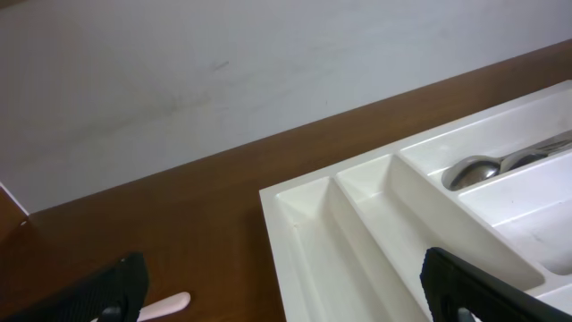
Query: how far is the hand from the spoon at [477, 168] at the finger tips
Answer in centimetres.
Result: 33.8
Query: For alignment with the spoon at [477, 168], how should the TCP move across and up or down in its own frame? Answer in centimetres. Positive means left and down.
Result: [-22.7, 8.6]
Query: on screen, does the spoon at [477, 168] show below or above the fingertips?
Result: above
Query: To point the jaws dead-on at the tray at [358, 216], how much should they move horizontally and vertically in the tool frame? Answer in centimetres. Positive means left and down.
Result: [-7.4, 11.0]
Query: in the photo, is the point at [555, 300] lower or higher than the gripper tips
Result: lower
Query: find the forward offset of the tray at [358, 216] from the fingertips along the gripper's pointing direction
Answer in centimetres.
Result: 17.3
